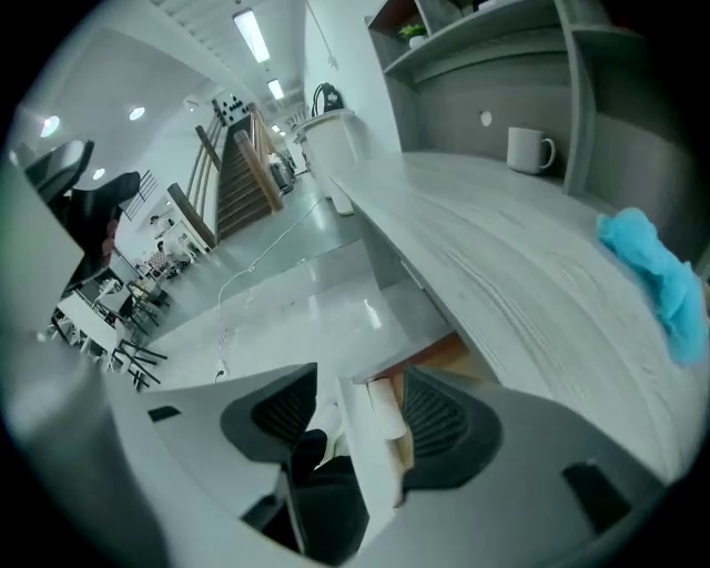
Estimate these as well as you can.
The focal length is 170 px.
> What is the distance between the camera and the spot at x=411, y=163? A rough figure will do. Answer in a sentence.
The depth is 16 in.
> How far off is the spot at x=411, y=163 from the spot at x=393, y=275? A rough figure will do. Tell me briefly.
~27 in
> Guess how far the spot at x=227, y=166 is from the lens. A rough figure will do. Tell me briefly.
117 in.
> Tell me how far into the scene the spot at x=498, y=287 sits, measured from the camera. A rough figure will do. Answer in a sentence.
It's about 4 in away.
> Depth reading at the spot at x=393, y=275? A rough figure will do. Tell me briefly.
41 in, roughly.
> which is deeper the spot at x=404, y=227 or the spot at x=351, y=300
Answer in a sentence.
It would be the spot at x=351, y=300.
